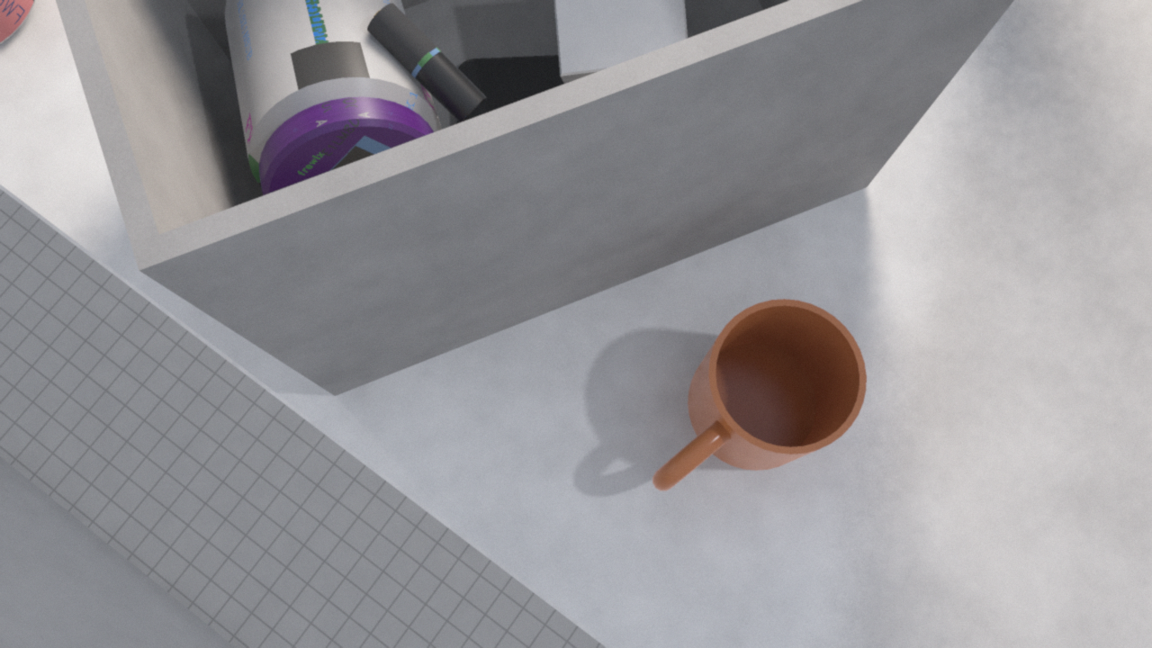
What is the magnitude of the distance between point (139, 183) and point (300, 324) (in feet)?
0.324

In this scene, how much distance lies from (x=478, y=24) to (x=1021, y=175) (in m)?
0.306

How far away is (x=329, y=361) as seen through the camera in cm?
42.0

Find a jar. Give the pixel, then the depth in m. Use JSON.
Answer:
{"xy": [319, 87], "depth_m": 0.341}

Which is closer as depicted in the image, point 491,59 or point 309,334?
point 309,334

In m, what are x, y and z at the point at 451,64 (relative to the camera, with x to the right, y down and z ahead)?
(-0.047, -0.099, 0.360)

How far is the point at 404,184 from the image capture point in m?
0.281

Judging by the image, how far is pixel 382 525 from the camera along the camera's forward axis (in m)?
1.213

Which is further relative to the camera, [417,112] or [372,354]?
[372,354]

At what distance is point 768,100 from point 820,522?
0.743ft

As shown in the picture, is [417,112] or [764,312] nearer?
[417,112]

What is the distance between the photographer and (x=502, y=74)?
20.08 inches

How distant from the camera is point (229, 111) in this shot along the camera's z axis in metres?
0.451

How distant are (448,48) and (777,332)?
0.784 ft

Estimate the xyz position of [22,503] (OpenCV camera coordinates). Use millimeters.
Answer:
(-662, 215, 1133)

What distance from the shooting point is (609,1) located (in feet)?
1.453

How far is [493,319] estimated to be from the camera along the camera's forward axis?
18.15 inches

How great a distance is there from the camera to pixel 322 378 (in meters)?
0.441
